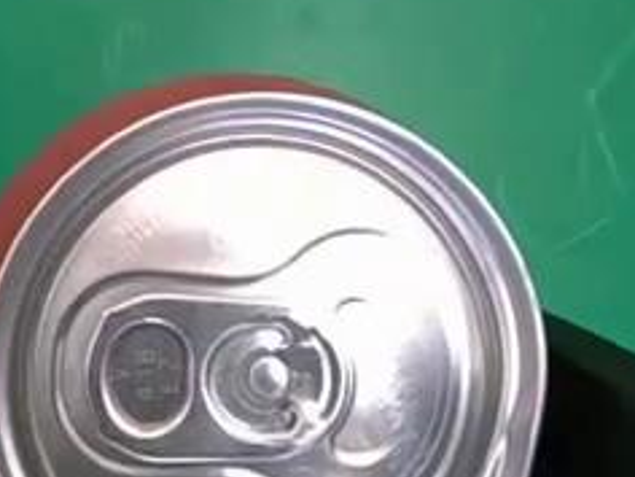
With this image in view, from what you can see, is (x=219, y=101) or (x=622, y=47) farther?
(x=622, y=47)

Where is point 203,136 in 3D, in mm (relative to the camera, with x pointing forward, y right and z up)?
(87, -12, 10)

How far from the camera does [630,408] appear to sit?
0.084m

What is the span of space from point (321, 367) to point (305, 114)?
26mm

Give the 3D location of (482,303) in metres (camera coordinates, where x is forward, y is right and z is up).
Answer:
(0.093, 0.016, -0.006)

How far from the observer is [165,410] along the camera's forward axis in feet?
0.285

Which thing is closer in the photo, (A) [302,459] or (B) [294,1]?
(A) [302,459]

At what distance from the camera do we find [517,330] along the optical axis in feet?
0.305

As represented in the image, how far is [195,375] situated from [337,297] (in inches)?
0.65

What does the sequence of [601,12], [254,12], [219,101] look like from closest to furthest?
1. [219,101]
2. [254,12]
3. [601,12]

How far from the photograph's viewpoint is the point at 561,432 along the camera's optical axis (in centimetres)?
9.5

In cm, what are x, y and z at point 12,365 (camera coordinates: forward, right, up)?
(8.3, -3.0, -1.3)

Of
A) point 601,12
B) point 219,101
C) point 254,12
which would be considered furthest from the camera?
point 601,12

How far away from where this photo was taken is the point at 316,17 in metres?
0.210

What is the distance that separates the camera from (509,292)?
93 millimetres

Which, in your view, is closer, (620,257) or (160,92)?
(160,92)

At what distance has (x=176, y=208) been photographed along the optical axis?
0.087 metres

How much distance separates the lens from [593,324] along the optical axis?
225mm

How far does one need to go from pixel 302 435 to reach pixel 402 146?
0.101 ft

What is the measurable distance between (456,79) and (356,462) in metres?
0.144

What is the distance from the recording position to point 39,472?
8.4 cm

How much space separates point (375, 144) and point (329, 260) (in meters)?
0.013
